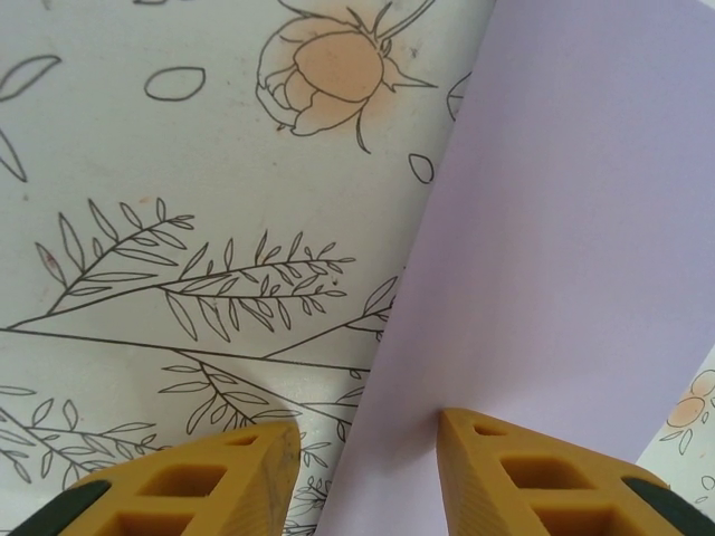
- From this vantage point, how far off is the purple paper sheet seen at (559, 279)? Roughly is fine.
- 9 cm
